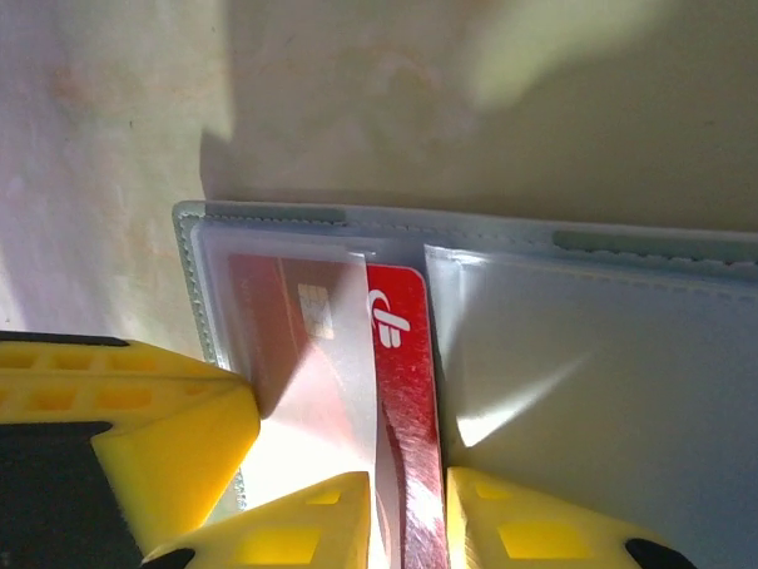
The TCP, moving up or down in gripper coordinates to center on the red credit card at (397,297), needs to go 4 centimetres up.
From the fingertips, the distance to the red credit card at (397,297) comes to 4 centimetres.
